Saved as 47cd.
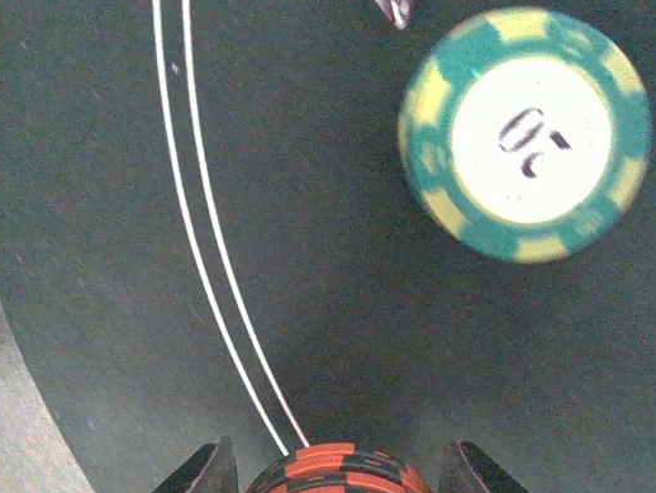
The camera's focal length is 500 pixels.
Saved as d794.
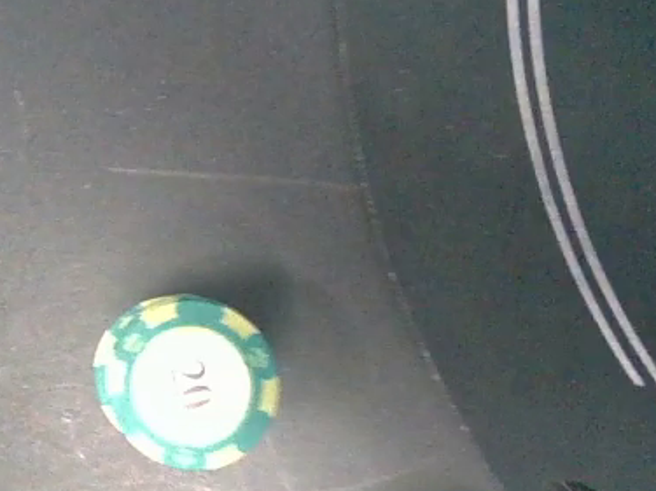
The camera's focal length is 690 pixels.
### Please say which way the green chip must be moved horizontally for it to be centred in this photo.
right

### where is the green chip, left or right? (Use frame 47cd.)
right

